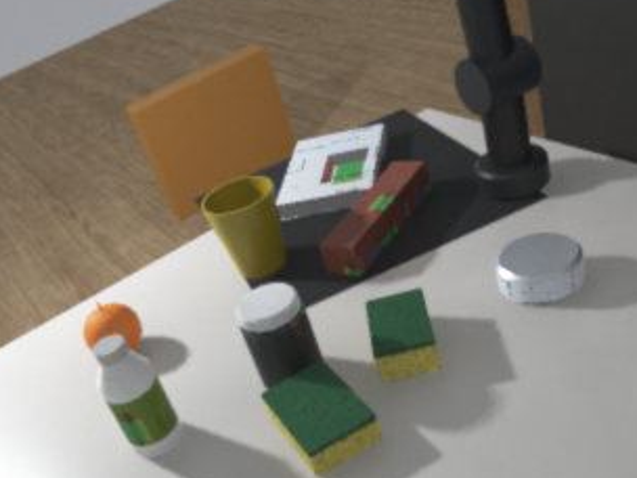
| distance between the bottle near column 137, row 397 and the jar near column 277, row 332 | 14.1cm |
| point column 621, row 26 z-depth | 122.8cm |
| the cup near column 250, row 225 range from camera | 96.3cm |
| distance camera to point column 302, row 172 | 117.0cm |
| real distance the box near column 376, row 219 to the cup near column 250, row 225 | 14.5cm |
| front-most of the box near column 376, row 219, the bottle near column 137, row 397 | the bottle |
